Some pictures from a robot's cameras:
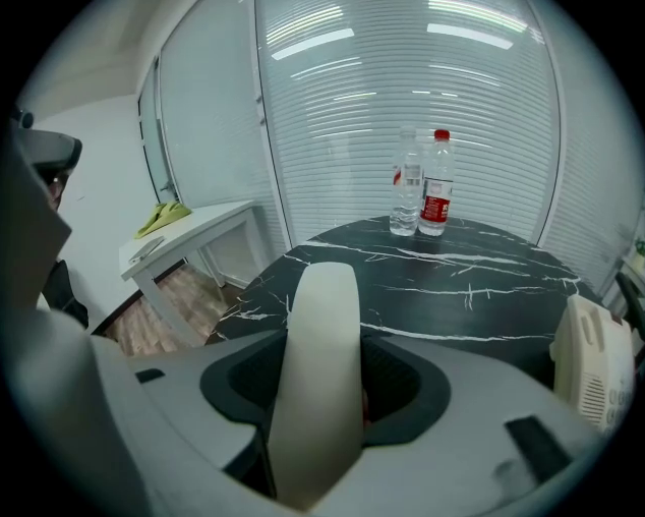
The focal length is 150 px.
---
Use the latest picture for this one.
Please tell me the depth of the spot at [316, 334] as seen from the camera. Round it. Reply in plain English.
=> Relative to the camera, the spot at [316, 334] sits at a depth of 10 cm.
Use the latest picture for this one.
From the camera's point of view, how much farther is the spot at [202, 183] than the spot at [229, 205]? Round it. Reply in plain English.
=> Depth-wise, the spot at [202, 183] exceeds the spot at [229, 205] by 12 cm.
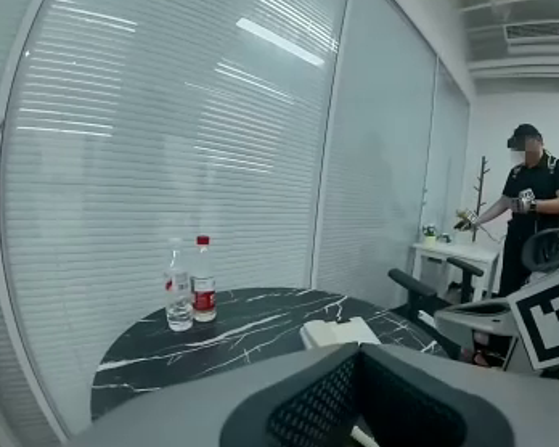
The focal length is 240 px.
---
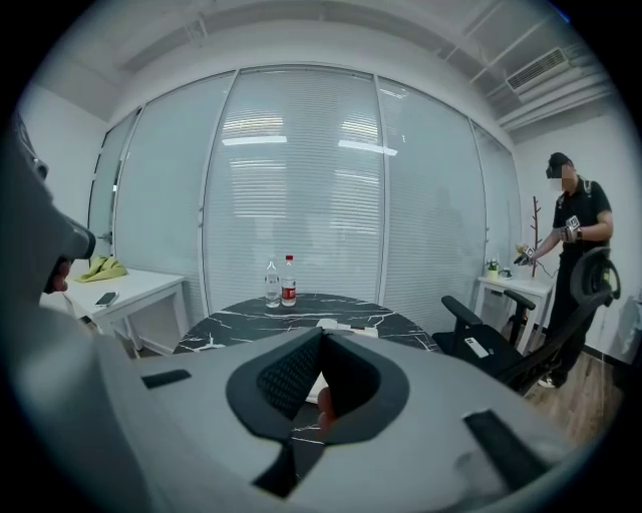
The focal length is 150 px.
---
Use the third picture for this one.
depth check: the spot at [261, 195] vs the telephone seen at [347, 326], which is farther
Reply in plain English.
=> Checking the spot at [261, 195] against the telephone seen at [347, 326], the farther from the camera turns out to be the spot at [261, 195].
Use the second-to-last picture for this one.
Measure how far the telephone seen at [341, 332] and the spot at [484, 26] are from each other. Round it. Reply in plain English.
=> The distance separating the telephone seen at [341, 332] and the spot at [484, 26] is roughly 323 cm.
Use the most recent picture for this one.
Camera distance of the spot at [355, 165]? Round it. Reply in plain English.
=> By my estimate, the spot at [355, 165] is 80 cm from the camera.
